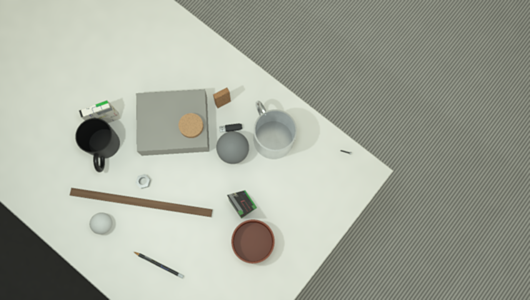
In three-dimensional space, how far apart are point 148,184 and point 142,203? 4.0 cm
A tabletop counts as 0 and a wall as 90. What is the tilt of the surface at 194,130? 0°
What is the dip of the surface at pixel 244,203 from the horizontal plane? 68°
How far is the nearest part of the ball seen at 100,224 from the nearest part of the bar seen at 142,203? 2.6 cm
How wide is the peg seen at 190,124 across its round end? 4.8 cm
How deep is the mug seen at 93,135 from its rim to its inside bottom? 6.5 cm
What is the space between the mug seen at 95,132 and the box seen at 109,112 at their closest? 0.5 cm
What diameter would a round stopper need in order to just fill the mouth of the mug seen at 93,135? 6.6 cm
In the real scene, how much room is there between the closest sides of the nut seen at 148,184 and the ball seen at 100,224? 7.9 cm
